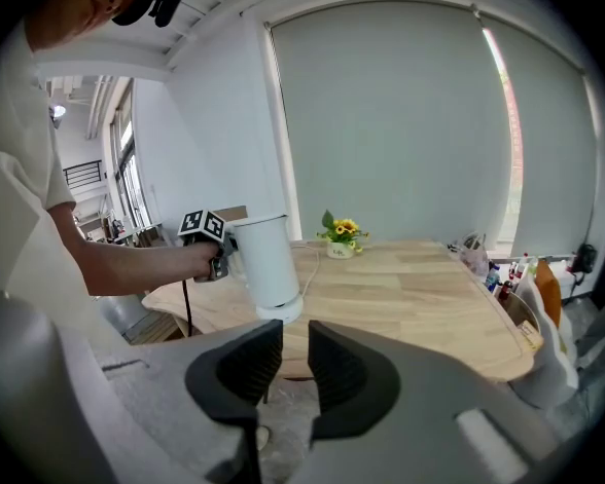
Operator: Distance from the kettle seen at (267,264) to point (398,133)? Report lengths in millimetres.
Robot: approx. 1091 mm
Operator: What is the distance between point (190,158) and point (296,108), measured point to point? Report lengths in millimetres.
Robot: approx. 1060 mm
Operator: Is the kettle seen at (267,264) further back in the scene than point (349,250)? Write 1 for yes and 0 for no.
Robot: 0
